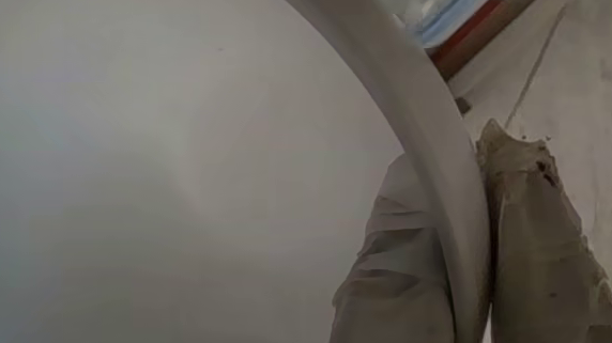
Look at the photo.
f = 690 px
What is the distance between the camera and the dish at pixel (x=126, y=183)? Answer in a sentence. Answer: The camera is 15.7 cm from the dish at pixel (x=126, y=183).
What's the camera's distance to the spot at pixel (x=253, y=213)? Tell me briefly. Answer: Somewhere near 15.7 cm.
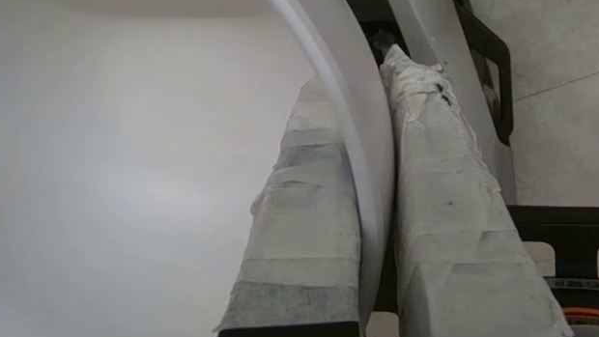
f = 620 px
What is the distance between the camera and the spot at pixel (x=567, y=103)? Answer in a sentence. Answer: The camera is 111.5 cm from the spot at pixel (x=567, y=103).
What's the camera's distance to the spot at pixel (x=552, y=11)? Tell me briefly. Answer: Somewhere near 105.2 cm.
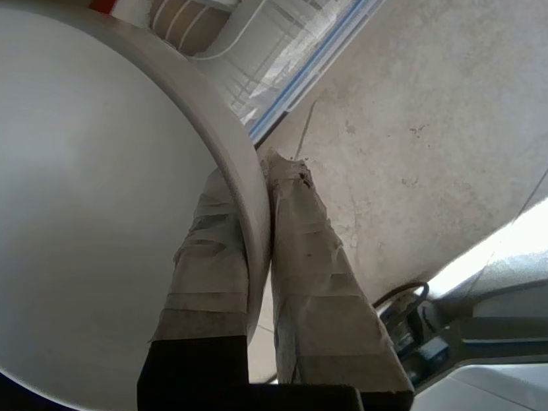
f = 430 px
What is the distance between the camera and the dish at pixel (x=47, y=206)? Answer in a sentence. Answer: The camera is 13.6 cm from the dish at pixel (x=47, y=206).
What's the camera's distance to the spot at pixel (x=262, y=47)? Tell me briefly. Answer: Somewhere near 36.4 cm.
